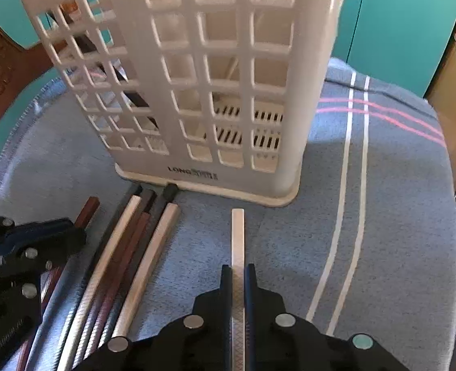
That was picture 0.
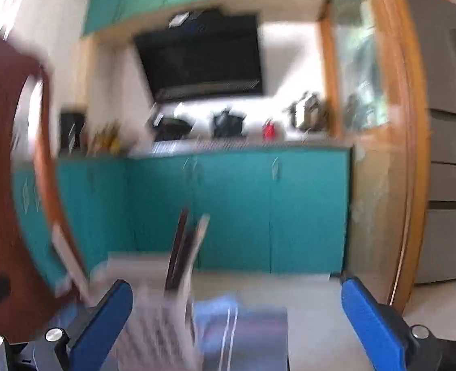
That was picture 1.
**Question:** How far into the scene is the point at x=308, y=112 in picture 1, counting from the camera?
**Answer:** Approximately 153.0 centimeters

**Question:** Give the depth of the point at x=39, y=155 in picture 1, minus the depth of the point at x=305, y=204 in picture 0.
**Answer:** 23.3 centimeters

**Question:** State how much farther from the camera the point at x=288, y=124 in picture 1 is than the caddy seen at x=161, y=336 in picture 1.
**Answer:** Approximately 147.7 centimeters

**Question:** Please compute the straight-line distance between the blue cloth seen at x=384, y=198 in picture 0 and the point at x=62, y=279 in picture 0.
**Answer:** Approximately 21.5 centimeters

